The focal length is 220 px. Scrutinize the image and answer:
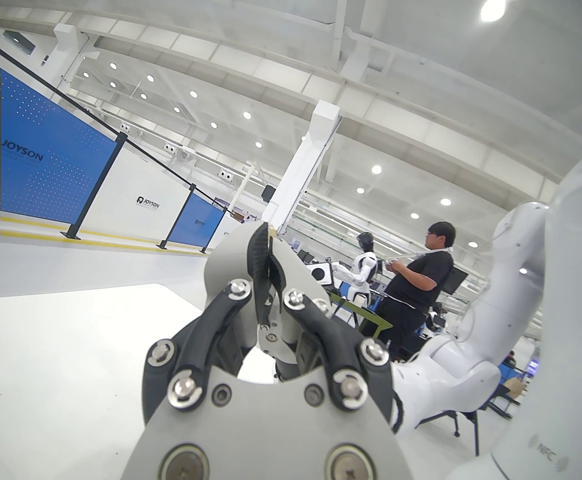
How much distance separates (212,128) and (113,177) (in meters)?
6.319

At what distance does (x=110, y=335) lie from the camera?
390 millimetres

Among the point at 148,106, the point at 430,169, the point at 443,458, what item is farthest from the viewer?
the point at 148,106

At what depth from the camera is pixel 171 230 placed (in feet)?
11.806

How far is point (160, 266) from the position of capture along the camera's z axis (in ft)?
8.559

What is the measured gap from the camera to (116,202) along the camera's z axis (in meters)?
2.406

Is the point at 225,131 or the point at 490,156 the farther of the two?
the point at 225,131

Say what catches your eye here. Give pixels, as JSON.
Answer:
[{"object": "key", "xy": [272, 230]}]

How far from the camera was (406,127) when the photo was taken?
502.5 cm

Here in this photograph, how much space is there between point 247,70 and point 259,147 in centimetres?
221.2

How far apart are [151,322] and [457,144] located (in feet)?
22.078

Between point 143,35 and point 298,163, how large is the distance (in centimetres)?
650.8

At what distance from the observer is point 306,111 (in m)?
6.067

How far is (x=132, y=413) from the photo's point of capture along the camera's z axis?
11.05 inches

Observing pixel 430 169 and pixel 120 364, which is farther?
pixel 430 169

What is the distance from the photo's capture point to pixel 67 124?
5.260 feet

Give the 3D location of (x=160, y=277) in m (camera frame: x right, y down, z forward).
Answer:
(-1.245, 0.372, 2.320)

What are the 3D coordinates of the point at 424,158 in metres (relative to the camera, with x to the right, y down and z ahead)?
(4.017, -2.266, 5.678)
